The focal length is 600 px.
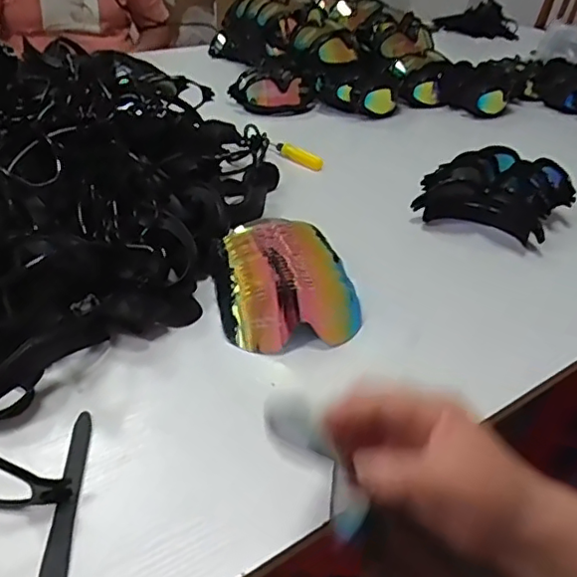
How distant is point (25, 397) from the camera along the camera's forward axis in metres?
0.47

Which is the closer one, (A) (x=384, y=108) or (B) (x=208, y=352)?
(B) (x=208, y=352)

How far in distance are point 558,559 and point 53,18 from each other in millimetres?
1523

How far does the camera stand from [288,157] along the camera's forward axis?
874 millimetres

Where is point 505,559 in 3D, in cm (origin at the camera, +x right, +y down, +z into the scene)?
(12.4, 15.4, 34.3)

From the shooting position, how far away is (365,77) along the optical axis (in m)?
1.02

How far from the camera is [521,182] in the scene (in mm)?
730

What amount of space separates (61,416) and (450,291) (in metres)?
0.51

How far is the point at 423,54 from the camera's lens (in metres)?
1.12

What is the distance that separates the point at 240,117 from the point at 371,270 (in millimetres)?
442

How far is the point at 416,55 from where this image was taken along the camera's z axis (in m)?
1.11

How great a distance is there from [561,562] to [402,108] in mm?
891

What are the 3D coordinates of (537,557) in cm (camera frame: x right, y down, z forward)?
(14.0, 15.1, 33.9)

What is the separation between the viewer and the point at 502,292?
76.1 centimetres

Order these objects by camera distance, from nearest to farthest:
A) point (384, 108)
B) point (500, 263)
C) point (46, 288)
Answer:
1. point (46, 288)
2. point (500, 263)
3. point (384, 108)

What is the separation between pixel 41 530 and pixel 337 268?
0.33 meters

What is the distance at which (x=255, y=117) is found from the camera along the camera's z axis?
3.463ft

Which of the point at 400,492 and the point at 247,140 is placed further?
the point at 247,140

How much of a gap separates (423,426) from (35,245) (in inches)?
13.05

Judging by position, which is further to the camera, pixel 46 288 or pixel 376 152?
pixel 376 152

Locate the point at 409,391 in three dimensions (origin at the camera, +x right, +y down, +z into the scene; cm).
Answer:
(6.9, 5.9, 34.6)

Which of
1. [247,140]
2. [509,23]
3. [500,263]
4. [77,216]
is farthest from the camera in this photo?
[509,23]

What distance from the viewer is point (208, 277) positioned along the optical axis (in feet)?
2.01
